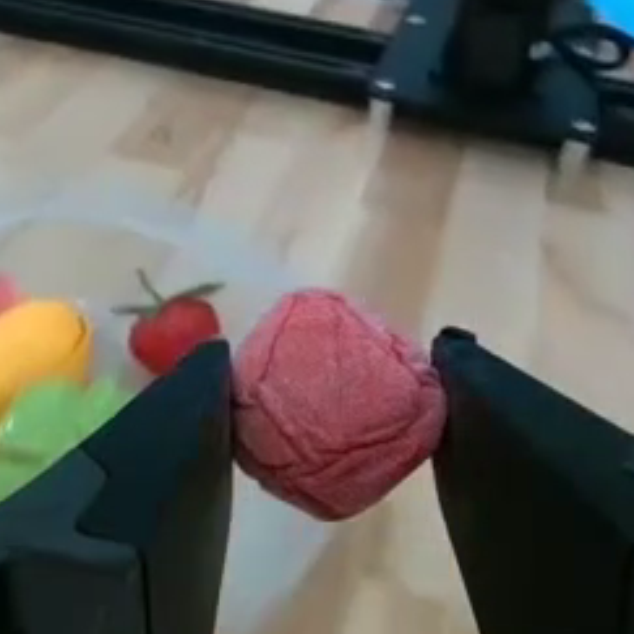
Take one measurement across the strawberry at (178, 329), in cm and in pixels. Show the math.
Physical size ≈ 2.9 cm
Endpoints: (135, 322), (217, 336)
Size in pixels = sqrt((217 - 135)^2 + (336 - 322)^2) = 83 px
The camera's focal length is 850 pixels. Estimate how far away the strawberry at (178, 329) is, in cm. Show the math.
Depth = focal length * physical size / size in pixels = 850 * 2.9 / 83 = 29.7 cm
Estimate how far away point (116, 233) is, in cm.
38.3
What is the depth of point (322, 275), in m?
0.37
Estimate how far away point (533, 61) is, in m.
0.47
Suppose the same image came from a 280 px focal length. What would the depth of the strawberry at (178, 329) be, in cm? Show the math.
Depth = focal length * physical size / size in pixels = 280 * 2.9 / 83 = 9.8 cm
